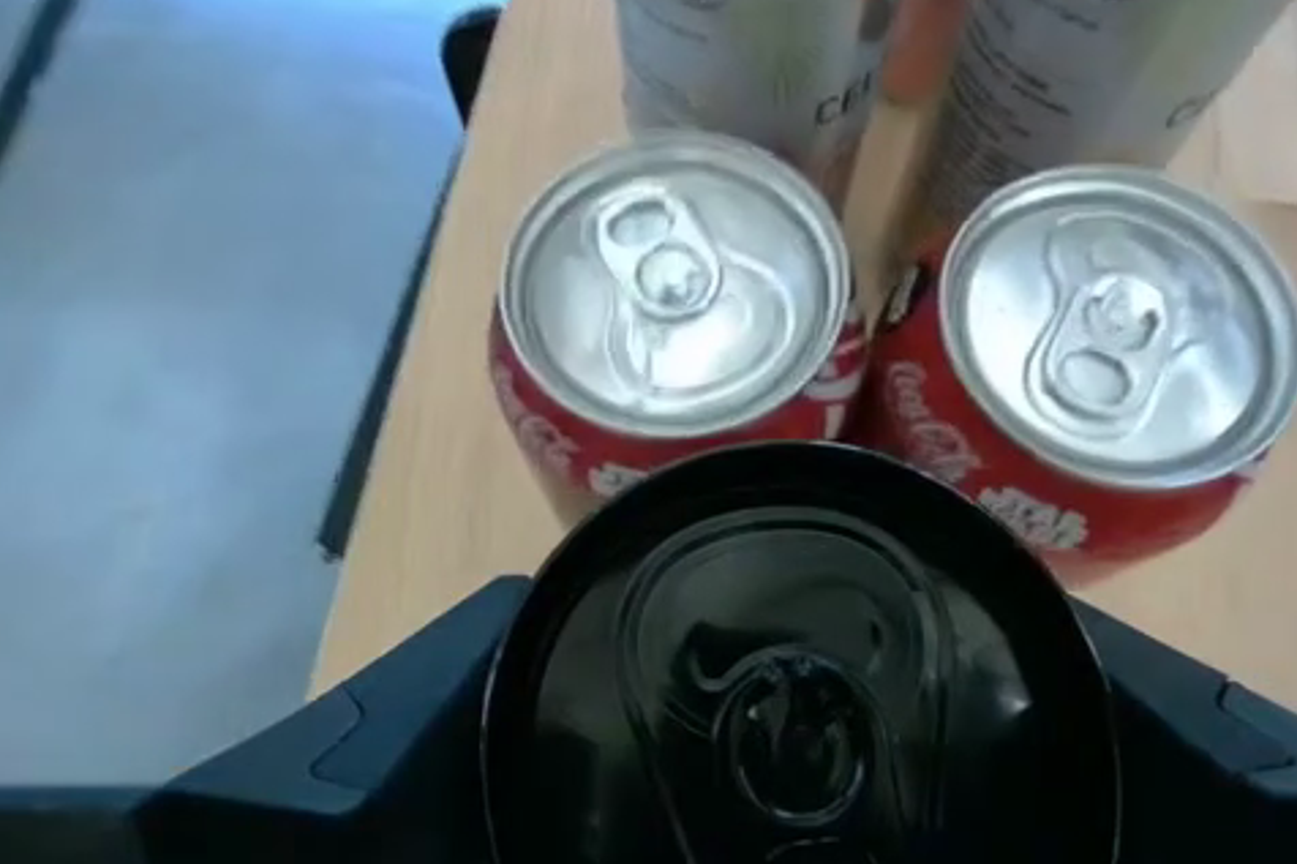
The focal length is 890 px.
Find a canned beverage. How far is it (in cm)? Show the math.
Pixel: (1088, 382)
Edge pixels: (944, 255), (1251, 472)
Size in pixels = √((1251 − 944)² + (472 − 255)²) = 376 px
Actual size ≈ 5.3 cm
Depth = focal length × actual size / size in pixels = 890 × 5.3 / 376 = 12.5 cm
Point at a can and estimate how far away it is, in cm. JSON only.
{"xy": [747, 31], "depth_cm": 15.4}
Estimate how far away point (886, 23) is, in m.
0.17
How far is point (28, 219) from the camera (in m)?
1.51
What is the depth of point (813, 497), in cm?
8.1
